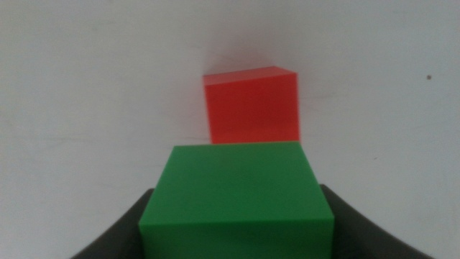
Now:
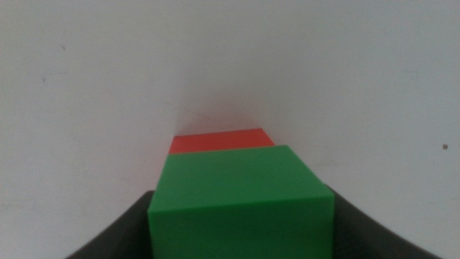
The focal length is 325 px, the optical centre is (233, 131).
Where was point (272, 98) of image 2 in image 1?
[283, 39]
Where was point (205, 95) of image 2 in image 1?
[227, 38]
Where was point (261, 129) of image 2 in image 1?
[275, 66]
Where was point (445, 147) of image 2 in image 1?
[429, 77]
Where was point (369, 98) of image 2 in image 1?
[364, 37]
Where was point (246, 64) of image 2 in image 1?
[260, 10]
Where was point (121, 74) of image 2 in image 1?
[157, 22]
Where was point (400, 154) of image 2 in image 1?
[391, 85]
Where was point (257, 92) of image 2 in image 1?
[271, 35]
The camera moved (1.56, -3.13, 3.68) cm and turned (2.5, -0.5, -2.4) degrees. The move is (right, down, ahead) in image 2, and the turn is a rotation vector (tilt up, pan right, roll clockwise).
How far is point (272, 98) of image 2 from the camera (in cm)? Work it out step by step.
Same point in image 1: (283, 39)
Lens distortion: small
Corrected for the turn = (283, 39) rotated by (-2.5, 0.5, 2.4) degrees = (289, 56)
Disparity in y = 56 − 98 = -42 px
Pixels from centre = 56 − 131 = -75 px
Depth = (focal length × move down − pixels from centre × move ahead) ÷ disparity = (325 × (-3.13) − (-75) × 3.68) ÷ (-42) = (-1017.25 − (-276)) ÷ (-42) = -741.25 ÷ (-42) = 17.6 cm
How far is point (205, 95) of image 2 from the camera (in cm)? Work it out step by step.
Same point in image 1: (227, 38)
Lens distortion: small
Corrected for the turn = (227, 38) rotated by (-2.5, 0.5, 2.4) degrees = (233, 53)
Disparity in y = 53 − 95 = -42 px
Pixels from centre = 53 − 131 = -78 px
Depth = (focal length × move down − pixels from centre × move ahead) ÷ disparity = (325 × (-3.13) − (-78) × 3.68) ÷ (-42) = (-1017.25 − (-287.04)) ÷ (-42) = -730.21 ÷ (-42) = 17.4 cm
